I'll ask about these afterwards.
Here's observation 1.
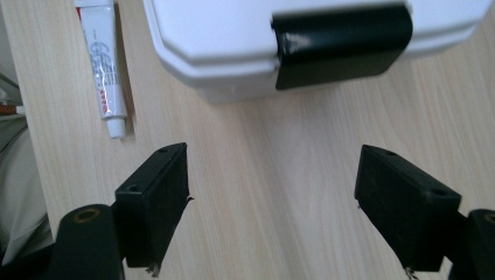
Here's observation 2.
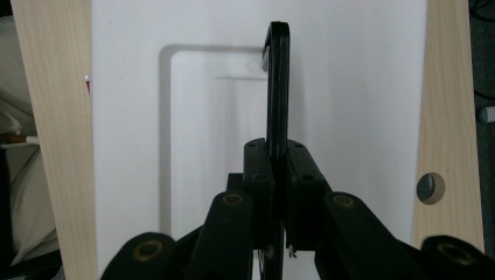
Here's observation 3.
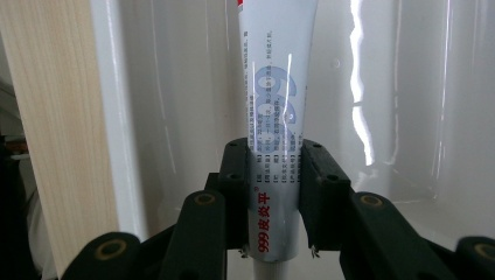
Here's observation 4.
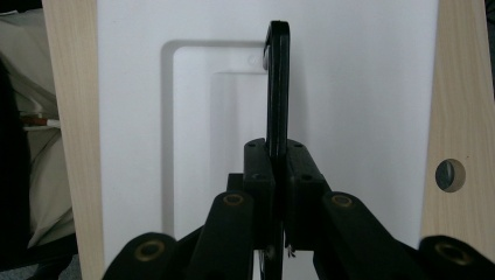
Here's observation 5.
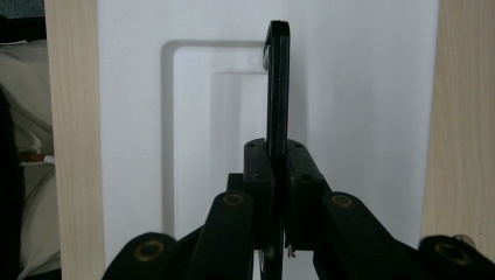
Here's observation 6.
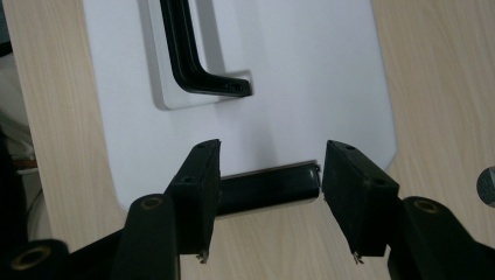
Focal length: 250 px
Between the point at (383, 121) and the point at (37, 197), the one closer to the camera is the point at (383, 121).
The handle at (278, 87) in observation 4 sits 0.09 m from the camera.
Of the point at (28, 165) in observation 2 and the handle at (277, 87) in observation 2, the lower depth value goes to the handle at (277, 87) in observation 2.
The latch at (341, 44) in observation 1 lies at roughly 0.12 m from the camera.
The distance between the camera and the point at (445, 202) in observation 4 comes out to 0.37 m.
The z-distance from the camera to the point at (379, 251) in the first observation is 0.27 m.
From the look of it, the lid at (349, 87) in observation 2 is 0.15 m from the camera.
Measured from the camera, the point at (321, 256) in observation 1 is 0.26 m away.
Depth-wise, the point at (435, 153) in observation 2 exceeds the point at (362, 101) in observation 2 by 0.22 m.
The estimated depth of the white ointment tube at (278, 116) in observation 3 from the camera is 0.09 m.
